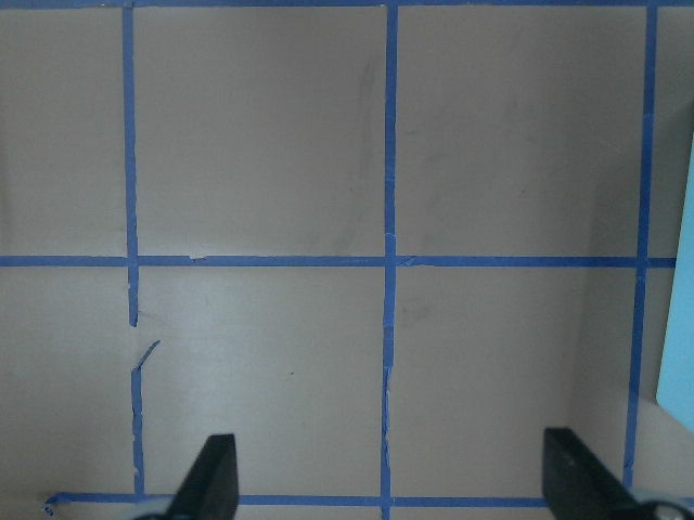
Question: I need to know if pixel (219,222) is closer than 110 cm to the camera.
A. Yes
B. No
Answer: A

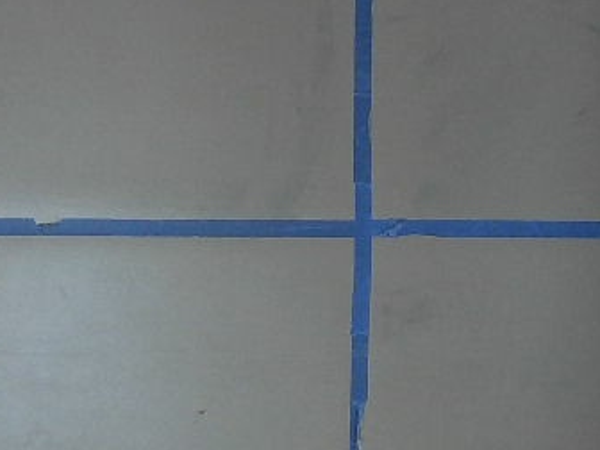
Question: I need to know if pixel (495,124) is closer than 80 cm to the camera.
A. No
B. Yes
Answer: B

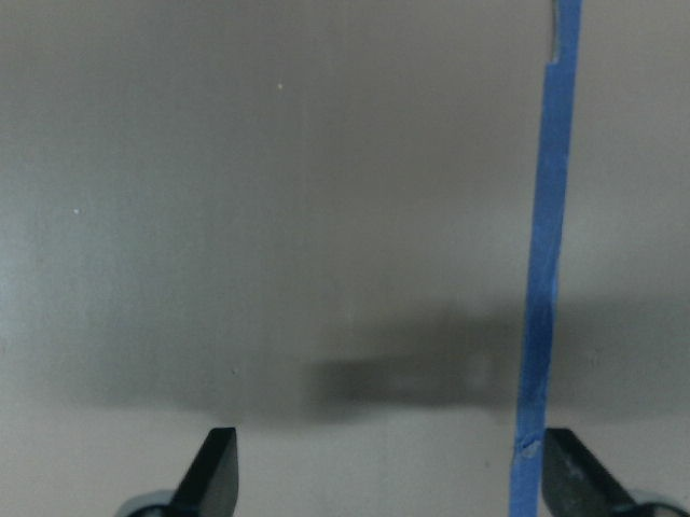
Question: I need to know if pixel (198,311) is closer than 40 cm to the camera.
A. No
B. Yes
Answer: B

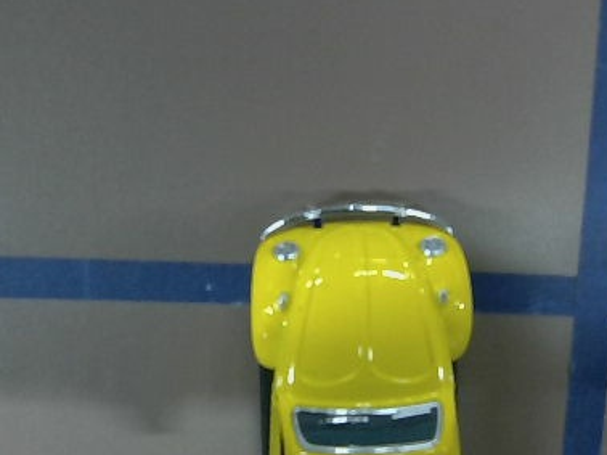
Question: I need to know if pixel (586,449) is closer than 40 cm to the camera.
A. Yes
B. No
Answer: A

